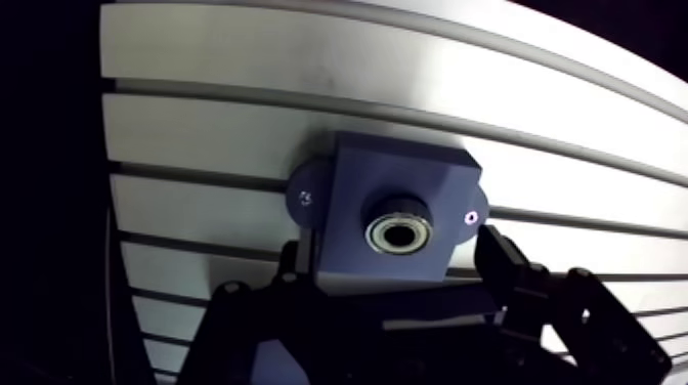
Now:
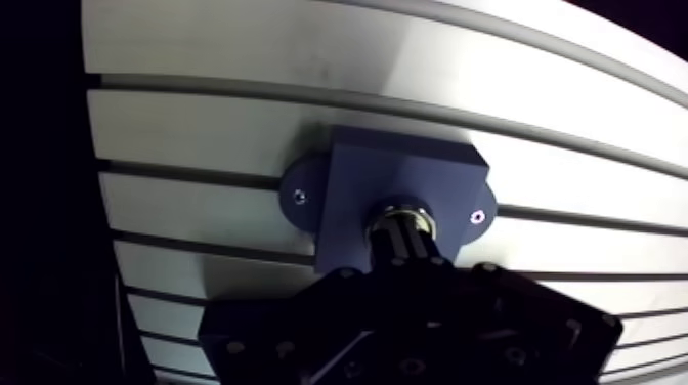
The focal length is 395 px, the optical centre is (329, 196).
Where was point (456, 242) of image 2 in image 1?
[451, 242]
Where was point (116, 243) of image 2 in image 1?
[123, 244]
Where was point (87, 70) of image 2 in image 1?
[103, 74]
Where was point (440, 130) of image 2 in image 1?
[437, 136]
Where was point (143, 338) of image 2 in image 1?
[146, 340]
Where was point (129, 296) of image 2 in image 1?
[134, 298]
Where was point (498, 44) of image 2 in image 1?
[490, 56]
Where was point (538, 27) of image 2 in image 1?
[527, 40]
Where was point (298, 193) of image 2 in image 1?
[304, 195]
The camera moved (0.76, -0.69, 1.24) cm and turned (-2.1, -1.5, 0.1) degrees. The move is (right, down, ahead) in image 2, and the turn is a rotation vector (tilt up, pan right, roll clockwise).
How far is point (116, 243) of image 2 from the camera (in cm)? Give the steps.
In image 1: (123, 244)
Lens distortion: too large to triangulate
Estimated depth ≈ 22.8 cm
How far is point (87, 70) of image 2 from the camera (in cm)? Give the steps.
In image 1: (103, 74)
Lens distortion: too large to triangulate
Estimated depth ≈ 16.8 cm
